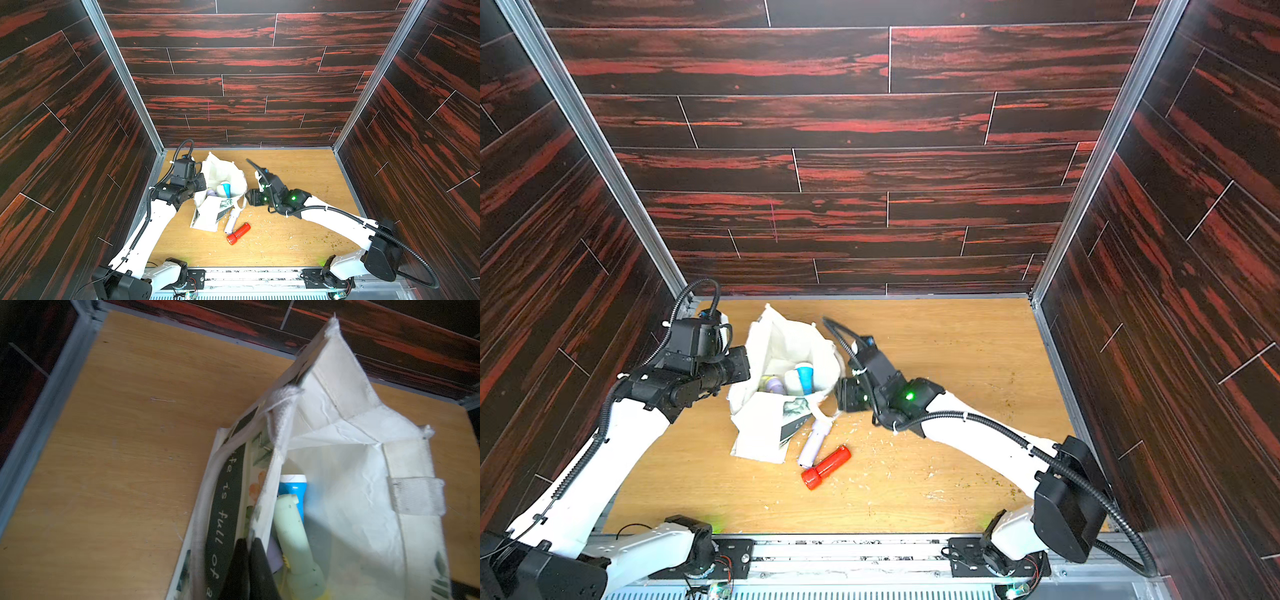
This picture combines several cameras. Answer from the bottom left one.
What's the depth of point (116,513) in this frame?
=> roughly 27.5cm
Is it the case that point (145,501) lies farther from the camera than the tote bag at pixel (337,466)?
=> yep
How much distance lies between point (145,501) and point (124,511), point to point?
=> roughly 3.3cm
